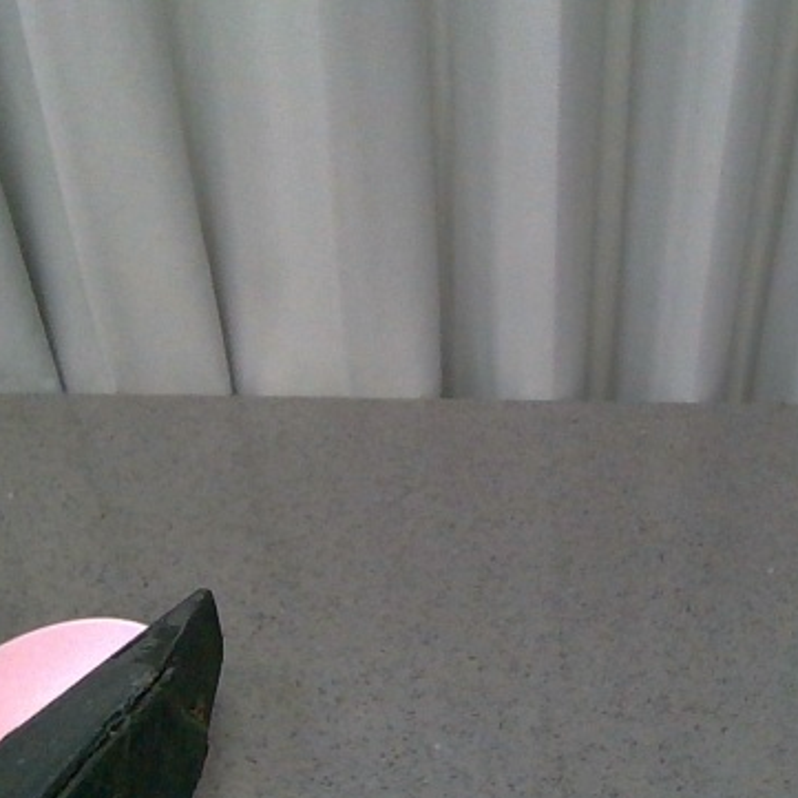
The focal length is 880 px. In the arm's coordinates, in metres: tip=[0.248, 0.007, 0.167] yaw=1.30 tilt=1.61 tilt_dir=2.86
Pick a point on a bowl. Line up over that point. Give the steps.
Bowl: pixel (7, 704)
Going straight down, the gripper lands: below the image
Error right in the image ≈ -0.247 m
Error up in the image ≈ 0.228 m
Image right, in the arm's axes = (cos(yaw), sin(yaw)) = (cos(1.30), sin(1.30)) = (0.267, 0.964)
Image up, in the arm's axes = (-sin(yaw), cos(yaw)) = (-0.964, 0.267)
Move = error right * image right + error up * image up = -0.247 * (0.267, 0.964) + 0.228 * (-0.964, 0.267) = (-0.286, -0.177) m
New position = tip + move = (0.248, 0.007) + (-0.286, -0.177) = (-0.038, -0.170) m
Distance to move = sqrt((-0.286)^2 + (-0.177)^2) = 0.336 m
Lined up already (within 0.02 m)? 0.336 >= 0.02, so no
